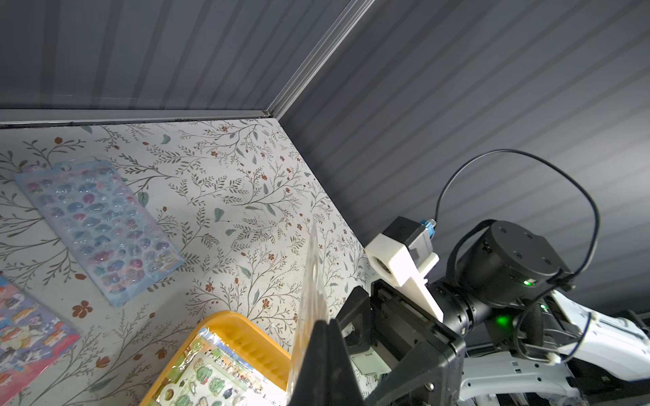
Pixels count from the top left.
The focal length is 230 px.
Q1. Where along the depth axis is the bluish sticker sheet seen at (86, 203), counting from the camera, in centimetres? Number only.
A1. 30.7

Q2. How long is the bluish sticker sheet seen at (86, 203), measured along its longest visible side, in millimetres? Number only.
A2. 195

